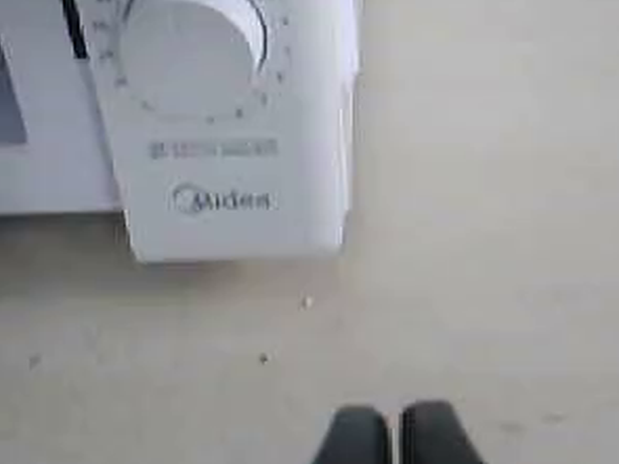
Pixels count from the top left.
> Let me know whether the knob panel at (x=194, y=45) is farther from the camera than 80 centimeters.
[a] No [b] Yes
[a] No
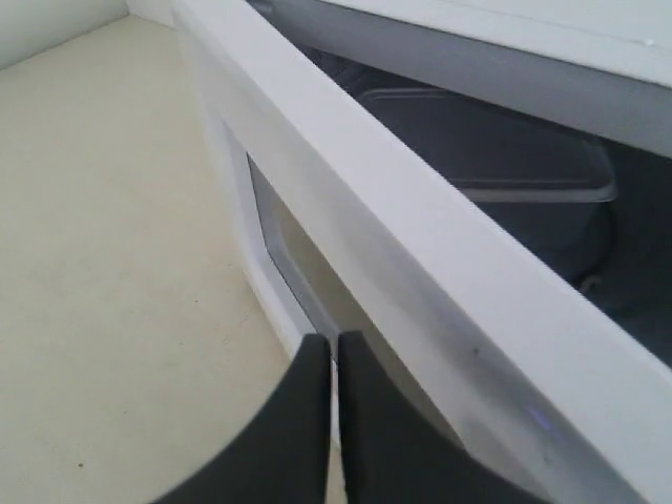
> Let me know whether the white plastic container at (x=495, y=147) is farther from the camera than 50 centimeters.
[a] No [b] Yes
[a] No
